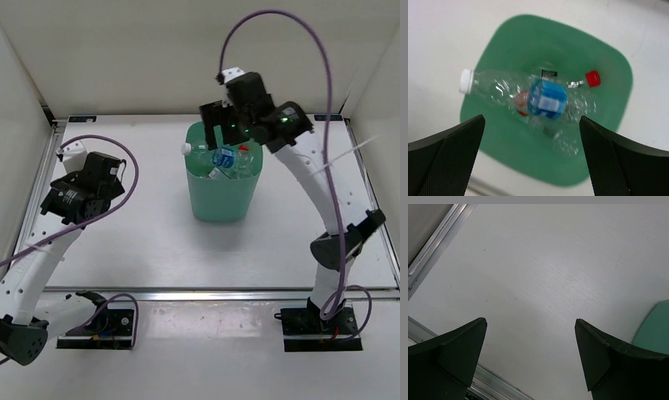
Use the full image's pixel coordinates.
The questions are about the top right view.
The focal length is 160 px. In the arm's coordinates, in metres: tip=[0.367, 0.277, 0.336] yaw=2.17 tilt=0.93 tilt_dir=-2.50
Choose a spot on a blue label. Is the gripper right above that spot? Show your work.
Blue label: pixel (546, 98)
Going straight down, the gripper lands at: (538, 113)
Gap right in the picture ≈ 0.012 m
Gap up in the picture ≈ 0.023 m
Picture right, in the arm's axes = (cos(yaw), sin(yaw)) = (cos(2.17), sin(2.17)) = (-0.564, 0.826)
Picture up, in the arm's axes = (-sin(yaw), cos(yaw)) = (-0.826, -0.564)
Move = gap right · picture right + gap up · picture up = 0.012 · (-0.564, 0.826) + 0.023 · (-0.826, -0.564) = (-0.026, -0.003) m
Goal = tip + move = (0.367, 0.277) + (-0.026, -0.003) = (0.341, 0.274) m
Length of the move = √((-0.026)² + (-0.003)²) = 0.026 m
Lined up (within 0.02 m)? 0.026 ≥ 0.02, so no
